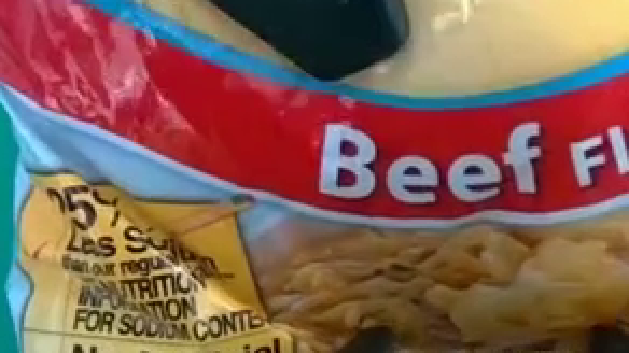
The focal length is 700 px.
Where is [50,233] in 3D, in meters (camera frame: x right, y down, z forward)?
(-0.032, 0.008, 0.095)

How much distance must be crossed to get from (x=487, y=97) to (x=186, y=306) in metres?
0.048

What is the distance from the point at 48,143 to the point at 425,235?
0.046 m

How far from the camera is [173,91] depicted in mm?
81

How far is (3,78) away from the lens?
0.088 m

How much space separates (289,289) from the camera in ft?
0.299

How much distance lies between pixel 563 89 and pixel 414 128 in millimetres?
16

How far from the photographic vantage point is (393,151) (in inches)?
3.06

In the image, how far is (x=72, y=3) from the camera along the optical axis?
80mm

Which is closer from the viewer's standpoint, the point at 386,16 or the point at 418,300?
the point at 386,16

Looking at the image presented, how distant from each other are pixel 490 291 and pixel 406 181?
0.019 meters

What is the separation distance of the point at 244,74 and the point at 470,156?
1.01 inches

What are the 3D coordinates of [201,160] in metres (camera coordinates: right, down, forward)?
(-0.012, -0.002, 0.084)

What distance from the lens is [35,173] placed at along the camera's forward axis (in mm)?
94

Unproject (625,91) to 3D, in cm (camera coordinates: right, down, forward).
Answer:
(3.3, -0.9, 7.0)

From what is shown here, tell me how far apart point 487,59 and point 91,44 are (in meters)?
0.042

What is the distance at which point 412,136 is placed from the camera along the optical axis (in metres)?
0.076

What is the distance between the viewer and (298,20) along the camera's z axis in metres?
0.069

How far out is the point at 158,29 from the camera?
0.078 meters

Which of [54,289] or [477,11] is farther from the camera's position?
[54,289]

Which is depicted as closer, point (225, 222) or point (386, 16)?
point (386, 16)
